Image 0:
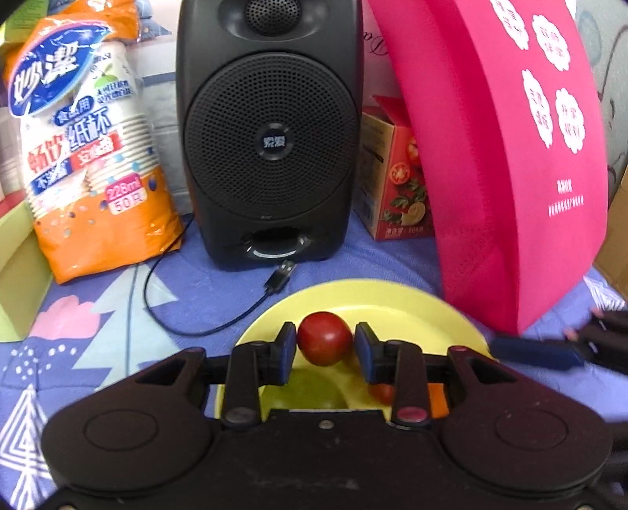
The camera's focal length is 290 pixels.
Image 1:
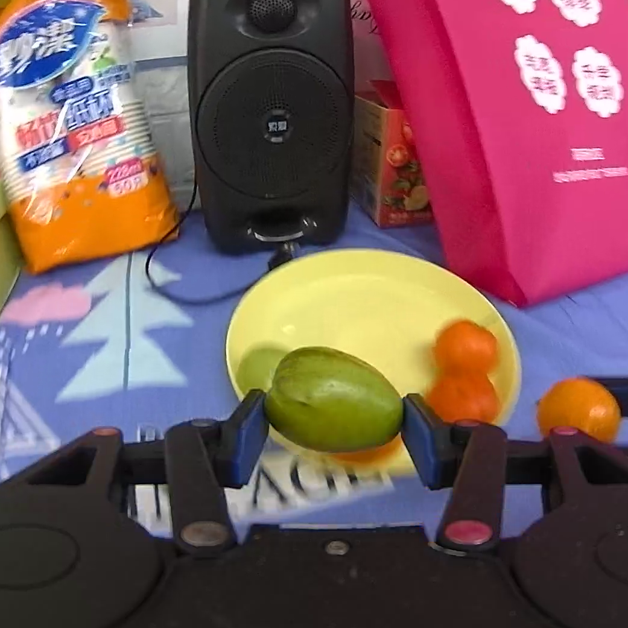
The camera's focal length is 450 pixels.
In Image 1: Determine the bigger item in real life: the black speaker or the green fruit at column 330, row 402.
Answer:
the black speaker
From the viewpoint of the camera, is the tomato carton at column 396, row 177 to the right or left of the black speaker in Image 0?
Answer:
right
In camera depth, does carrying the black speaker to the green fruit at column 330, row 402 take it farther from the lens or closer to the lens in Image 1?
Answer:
closer
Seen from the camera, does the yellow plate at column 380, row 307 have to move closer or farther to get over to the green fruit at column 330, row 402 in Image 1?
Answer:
closer
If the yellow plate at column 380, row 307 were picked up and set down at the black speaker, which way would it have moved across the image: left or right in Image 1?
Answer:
left
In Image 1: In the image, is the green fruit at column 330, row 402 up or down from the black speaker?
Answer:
down
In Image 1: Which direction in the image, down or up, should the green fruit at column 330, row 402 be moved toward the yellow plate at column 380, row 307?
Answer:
up
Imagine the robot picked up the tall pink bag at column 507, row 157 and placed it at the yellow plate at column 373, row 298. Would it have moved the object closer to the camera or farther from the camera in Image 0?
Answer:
farther
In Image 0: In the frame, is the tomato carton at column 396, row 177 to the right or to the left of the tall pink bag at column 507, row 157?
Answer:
left
